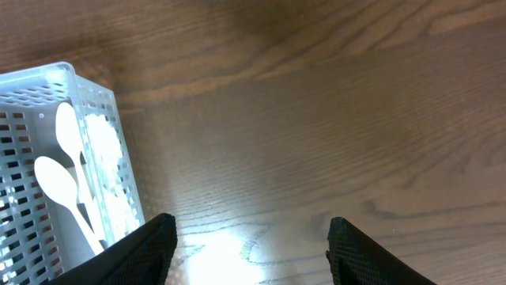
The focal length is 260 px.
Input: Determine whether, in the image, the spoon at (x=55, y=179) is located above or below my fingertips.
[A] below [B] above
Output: B
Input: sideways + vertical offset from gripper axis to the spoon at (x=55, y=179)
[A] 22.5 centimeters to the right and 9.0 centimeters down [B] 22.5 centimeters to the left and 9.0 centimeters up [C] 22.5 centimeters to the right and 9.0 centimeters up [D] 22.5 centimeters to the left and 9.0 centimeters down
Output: D
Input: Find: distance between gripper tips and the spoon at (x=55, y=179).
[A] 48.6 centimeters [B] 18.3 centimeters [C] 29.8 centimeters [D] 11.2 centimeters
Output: C
